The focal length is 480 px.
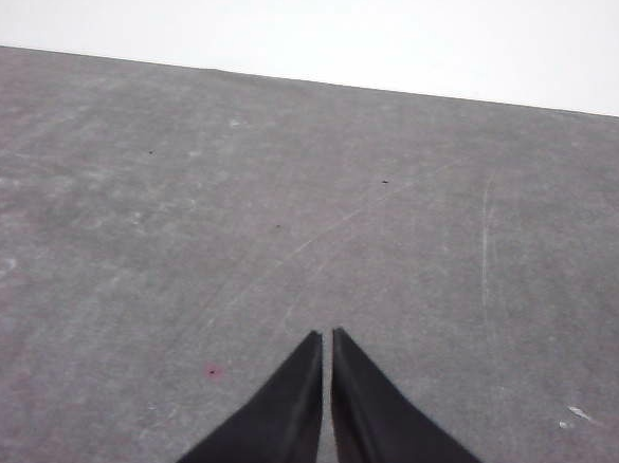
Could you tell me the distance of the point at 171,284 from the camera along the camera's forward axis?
1.009ft

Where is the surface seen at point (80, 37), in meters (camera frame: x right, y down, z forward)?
(-0.324, -0.276, 0.695)

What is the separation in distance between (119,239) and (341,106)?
14.16 inches

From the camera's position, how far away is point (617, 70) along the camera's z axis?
2.079ft

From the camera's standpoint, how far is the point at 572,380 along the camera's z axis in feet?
0.866

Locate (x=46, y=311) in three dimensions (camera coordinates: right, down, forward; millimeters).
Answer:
(-151, 46, 281)

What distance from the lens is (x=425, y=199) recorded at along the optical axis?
42.5 centimetres

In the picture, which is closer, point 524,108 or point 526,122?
point 526,122

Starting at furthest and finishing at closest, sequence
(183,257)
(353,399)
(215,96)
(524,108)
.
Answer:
(524,108) → (215,96) → (183,257) → (353,399)

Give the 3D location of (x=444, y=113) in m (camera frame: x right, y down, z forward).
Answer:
(0.176, -0.154, 0.618)

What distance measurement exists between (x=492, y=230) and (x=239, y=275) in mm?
210

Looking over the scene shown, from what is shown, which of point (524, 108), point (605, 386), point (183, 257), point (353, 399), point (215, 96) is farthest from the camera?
point (524, 108)

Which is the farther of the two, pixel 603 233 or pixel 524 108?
pixel 524 108

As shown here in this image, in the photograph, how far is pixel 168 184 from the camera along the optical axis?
413 mm

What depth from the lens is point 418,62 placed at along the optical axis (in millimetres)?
659

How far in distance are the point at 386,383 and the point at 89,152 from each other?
0.429 metres

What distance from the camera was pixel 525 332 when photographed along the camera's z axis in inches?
11.54

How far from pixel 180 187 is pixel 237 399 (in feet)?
0.722

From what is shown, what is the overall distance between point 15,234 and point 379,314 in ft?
0.837

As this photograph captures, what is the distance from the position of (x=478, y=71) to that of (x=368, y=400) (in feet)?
2.170

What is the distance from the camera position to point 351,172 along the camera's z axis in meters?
0.459

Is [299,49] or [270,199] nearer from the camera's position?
[270,199]

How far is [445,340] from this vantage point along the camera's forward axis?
0.283 metres
